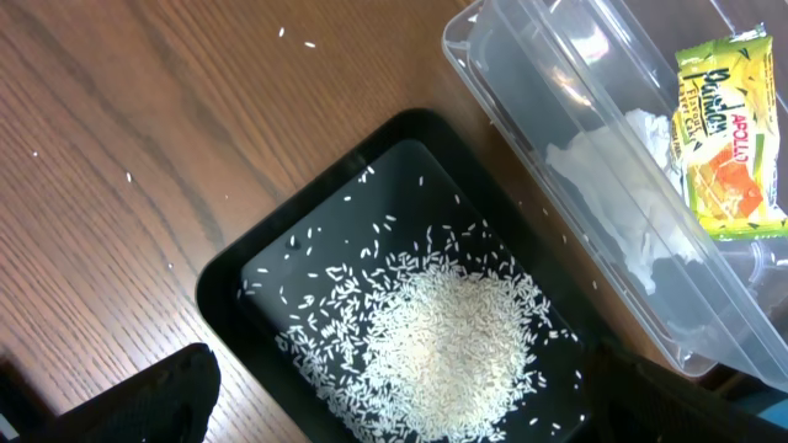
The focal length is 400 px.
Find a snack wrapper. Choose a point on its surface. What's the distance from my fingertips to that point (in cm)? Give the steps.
Where the fingertips would meet: at (393, 364), depth ≈ 9.5 cm
Snack wrapper: at (723, 133), depth ≈ 25.7 cm
Forward = object depth - fingertip depth = 25.7 - 9.5 = 16.2 cm
Right of the fingertips ≈ 21.3 cm
Down from the fingertips ≈ -9.2 cm
Straight-line distance = sqrt(forward^2 + right^2 + down^2) = sqrt(16.2^2 + 21.3^2 + (-9.2)^2) = 28.3 cm
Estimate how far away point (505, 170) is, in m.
0.30
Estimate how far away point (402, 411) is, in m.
0.28
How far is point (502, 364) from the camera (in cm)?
28.8
